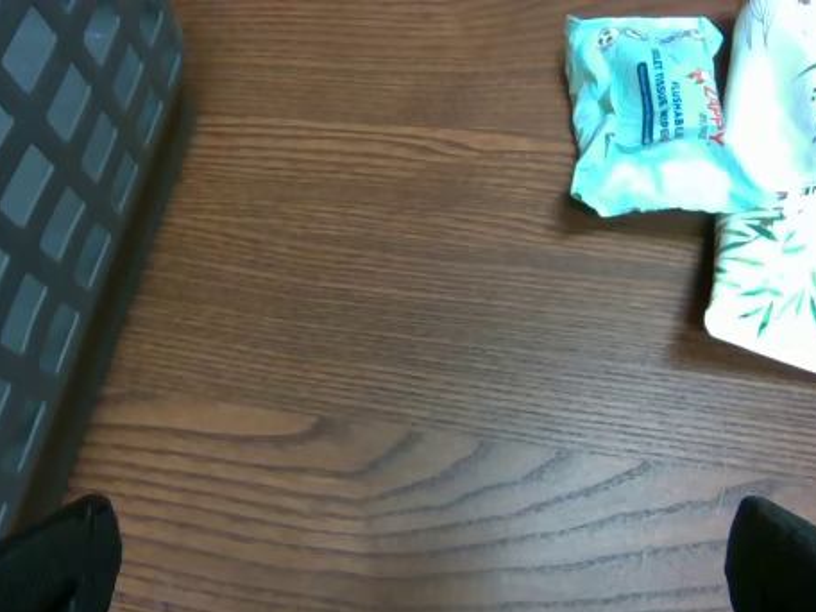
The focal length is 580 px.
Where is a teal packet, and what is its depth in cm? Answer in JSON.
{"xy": [655, 161], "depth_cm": 24.9}
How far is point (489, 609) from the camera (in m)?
0.214
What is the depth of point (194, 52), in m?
0.349
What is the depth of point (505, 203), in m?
0.285
